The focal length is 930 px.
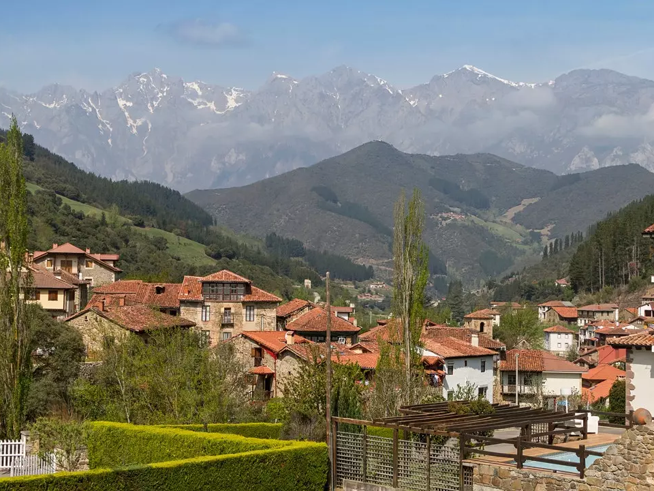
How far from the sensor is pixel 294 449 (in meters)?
24.8

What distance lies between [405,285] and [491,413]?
1101 centimetres

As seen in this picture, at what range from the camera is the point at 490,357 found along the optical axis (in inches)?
2497

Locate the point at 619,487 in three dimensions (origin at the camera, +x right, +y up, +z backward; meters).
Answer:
(5.80, -4.79, -18.24)

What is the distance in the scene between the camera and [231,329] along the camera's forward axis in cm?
7448

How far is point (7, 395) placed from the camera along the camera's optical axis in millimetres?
32564

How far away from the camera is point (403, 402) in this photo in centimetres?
3316

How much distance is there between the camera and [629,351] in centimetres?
3066

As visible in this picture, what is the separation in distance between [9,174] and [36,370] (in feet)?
58.9

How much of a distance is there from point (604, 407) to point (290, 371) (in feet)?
71.4

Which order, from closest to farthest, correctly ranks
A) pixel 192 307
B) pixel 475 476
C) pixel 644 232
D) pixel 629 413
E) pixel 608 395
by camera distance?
pixel 475 476 < pixel 629 413 < pixel 644 232 < pixel 608 395 < pixel 192 307

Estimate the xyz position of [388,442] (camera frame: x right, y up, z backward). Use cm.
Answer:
(163, -520, -2450)

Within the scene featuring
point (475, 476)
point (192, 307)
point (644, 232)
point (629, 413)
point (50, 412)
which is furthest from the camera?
point (192, 307)

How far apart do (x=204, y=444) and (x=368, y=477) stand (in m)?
4.79

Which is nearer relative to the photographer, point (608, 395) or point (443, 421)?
point (443, 421)

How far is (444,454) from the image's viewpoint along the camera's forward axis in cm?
2315

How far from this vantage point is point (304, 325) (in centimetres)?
6926

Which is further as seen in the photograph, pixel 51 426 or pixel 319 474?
pixel 51 426

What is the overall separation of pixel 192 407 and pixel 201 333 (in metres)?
21.5

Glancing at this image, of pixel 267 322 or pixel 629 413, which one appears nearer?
pixel 629 413

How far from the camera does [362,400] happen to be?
36.9 metres

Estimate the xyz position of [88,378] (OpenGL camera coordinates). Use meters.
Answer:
(-12.94, -7.24, -50.78)

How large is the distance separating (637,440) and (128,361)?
94.3ft
